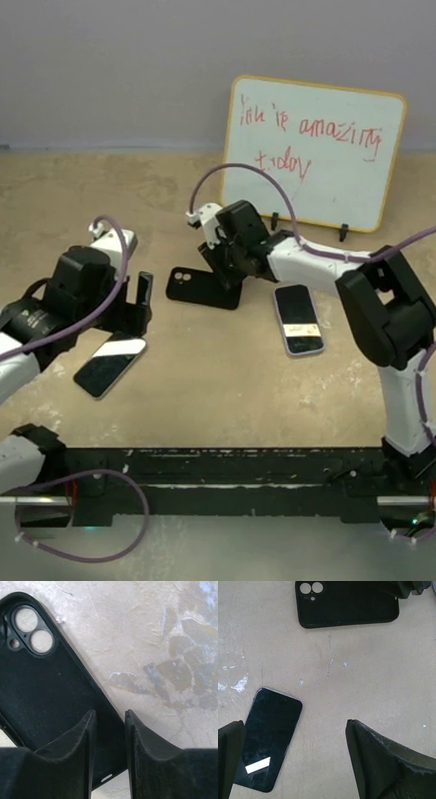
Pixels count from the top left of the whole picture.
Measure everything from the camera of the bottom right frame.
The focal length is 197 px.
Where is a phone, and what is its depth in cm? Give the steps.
Pixel: (269, 737)
Edges: (248, 787), (282, 693)
Size in pixels = sqrt((282 - 248)^2 + (787 - 693)^2) = 100 px
Physical size ≈ 14.4 cm
Distance = focal length * physical size / size in pixels = 197 * 14.4 / 100 = 28.4 cm
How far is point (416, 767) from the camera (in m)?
0.062
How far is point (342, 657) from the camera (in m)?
0.293
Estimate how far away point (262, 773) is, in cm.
28.1
